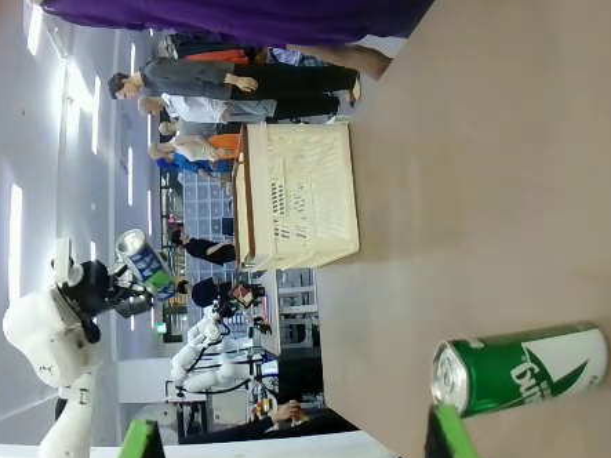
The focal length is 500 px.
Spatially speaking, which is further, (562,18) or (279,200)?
(279,200)

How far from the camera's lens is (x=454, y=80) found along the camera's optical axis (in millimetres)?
591

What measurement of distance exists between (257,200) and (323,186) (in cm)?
11.7

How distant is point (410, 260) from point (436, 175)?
15.0 centimetres

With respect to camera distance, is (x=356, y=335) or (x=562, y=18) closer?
(x=562, y=18)

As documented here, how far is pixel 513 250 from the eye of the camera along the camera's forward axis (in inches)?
18.84

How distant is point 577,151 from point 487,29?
0.630 feet

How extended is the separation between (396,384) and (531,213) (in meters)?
0.44

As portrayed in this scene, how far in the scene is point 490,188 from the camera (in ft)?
1.73

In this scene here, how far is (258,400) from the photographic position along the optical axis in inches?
94.28

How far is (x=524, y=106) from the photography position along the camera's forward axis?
1.429 feet

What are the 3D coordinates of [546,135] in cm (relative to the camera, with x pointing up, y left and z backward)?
(8.4, -21.4, -40.6)

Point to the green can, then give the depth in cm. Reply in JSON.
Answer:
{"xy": [519, 369], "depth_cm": 29.1}

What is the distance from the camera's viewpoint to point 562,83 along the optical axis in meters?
0.37

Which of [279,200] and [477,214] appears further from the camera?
[279,200]

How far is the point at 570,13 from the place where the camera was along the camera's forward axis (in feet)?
1.11

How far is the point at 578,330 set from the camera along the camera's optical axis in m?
0.33

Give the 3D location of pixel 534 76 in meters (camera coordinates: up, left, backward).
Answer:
(0.139, -0.208, -0.409)
